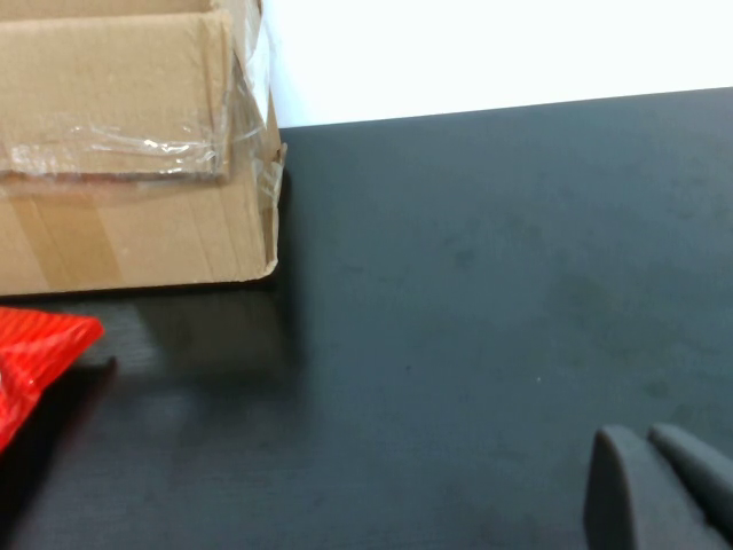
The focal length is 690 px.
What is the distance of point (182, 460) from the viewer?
1.247 ft

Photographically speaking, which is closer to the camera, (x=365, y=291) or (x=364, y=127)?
(x=365, y=291)

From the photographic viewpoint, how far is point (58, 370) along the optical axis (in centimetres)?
40.7

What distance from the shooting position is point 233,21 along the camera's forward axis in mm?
363

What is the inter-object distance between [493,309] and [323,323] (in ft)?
0.366

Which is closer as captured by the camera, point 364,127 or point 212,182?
point 212,182

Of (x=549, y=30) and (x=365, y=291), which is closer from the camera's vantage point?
(x=365, y=291)

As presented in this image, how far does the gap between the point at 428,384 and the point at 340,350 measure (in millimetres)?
61

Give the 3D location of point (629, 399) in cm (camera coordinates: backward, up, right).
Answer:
(-40.0, -6.3, 15.1)

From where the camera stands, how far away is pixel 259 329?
45.1 centimetres

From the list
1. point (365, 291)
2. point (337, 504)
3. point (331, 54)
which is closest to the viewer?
point (337, 504)

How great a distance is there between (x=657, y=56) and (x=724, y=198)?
18.1 cm

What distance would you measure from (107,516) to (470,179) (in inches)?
14.45

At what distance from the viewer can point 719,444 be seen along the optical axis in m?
0.376

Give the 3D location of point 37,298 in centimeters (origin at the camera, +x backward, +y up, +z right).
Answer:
(-48.3, -0.6, -22.6)

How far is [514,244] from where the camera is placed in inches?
19.87

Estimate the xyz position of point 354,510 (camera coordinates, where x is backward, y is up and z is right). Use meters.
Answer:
(-0.354, -0.112, -0.005)

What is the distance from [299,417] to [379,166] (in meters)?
0.264

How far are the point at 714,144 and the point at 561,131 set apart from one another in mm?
125

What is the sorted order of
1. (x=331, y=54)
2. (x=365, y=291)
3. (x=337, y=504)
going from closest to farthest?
1. (x=337, y=504)
2. (x=365, y=291)
3. (x=331, y=54)

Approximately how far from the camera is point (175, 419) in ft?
1.311

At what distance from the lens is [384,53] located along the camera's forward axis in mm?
619

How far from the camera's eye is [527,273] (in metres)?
0.481
